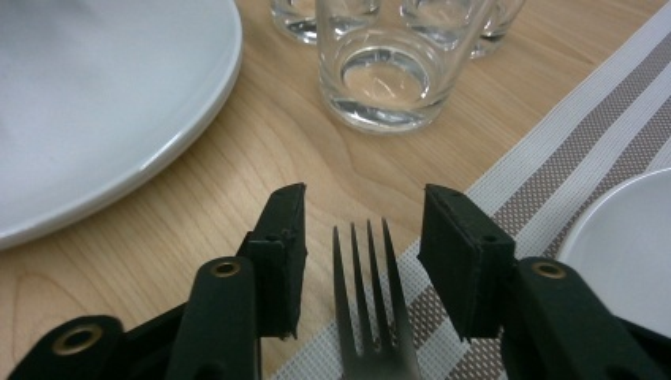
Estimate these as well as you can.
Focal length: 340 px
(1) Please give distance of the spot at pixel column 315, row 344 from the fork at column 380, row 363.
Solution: around 2.1 centimeters
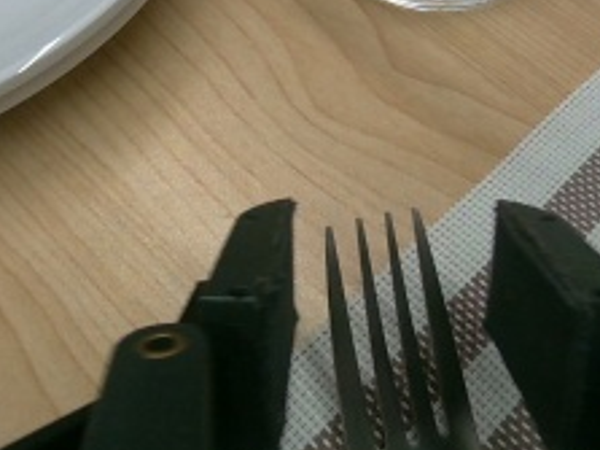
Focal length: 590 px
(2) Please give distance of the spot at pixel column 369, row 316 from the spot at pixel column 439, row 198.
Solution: around 3.4 centimeters
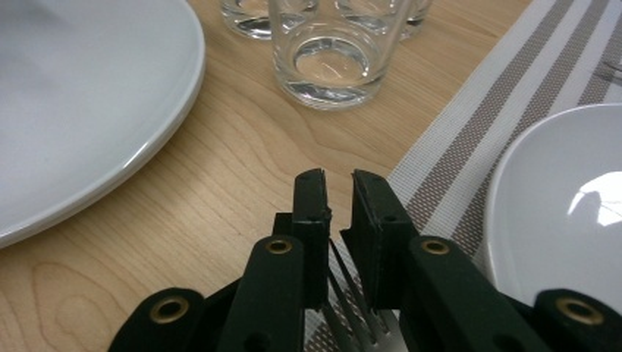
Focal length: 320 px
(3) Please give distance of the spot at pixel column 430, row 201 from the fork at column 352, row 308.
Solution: around 7.0 centimeters
